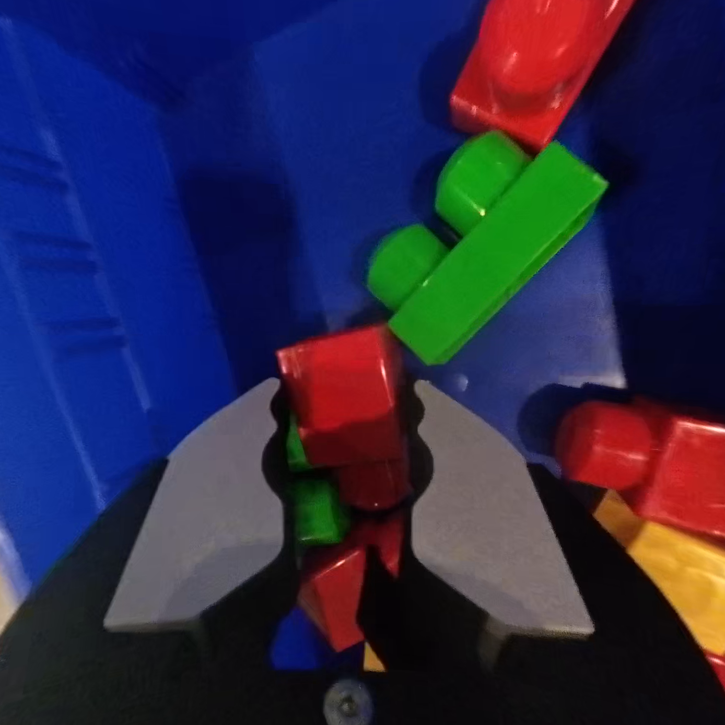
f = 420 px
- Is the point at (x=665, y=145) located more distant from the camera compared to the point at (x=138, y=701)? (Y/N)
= Y
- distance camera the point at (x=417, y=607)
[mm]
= 69
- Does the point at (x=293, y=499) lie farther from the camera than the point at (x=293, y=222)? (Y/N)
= N
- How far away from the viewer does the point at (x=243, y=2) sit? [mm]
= 146
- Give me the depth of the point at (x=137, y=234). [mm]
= 150
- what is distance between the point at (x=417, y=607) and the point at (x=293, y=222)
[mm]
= 143
